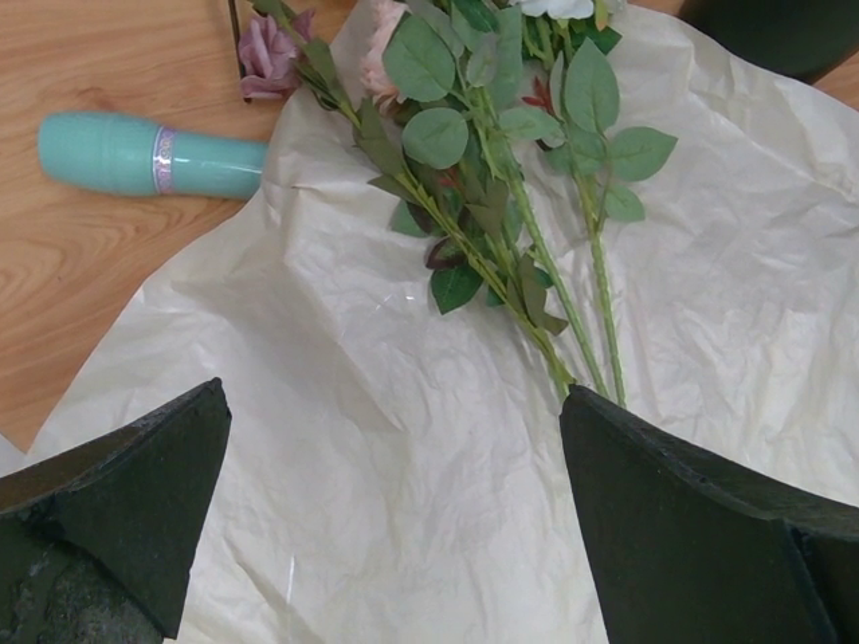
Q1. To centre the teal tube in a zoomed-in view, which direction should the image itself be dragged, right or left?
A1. Right.

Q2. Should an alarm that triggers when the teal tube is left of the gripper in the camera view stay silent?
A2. No.

